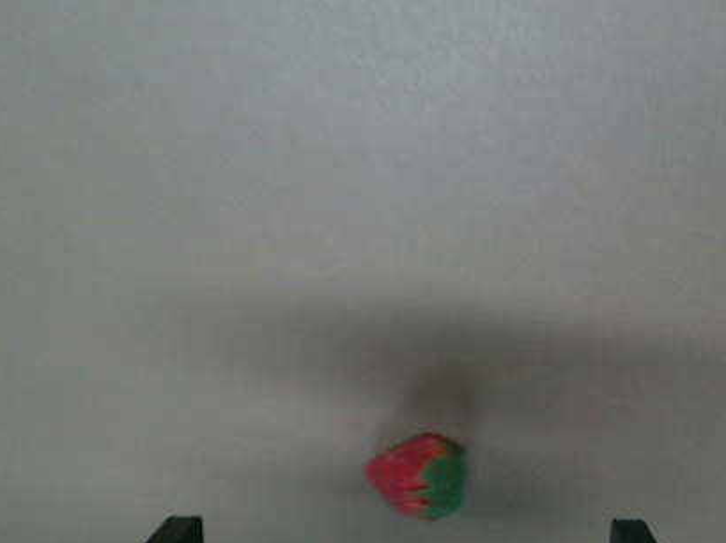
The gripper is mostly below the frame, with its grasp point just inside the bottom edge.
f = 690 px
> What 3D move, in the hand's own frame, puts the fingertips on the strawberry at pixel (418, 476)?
left: 0.1 inches; down: 0.8 inches; forward: 3.5 inches
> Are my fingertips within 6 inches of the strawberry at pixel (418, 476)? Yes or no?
yes
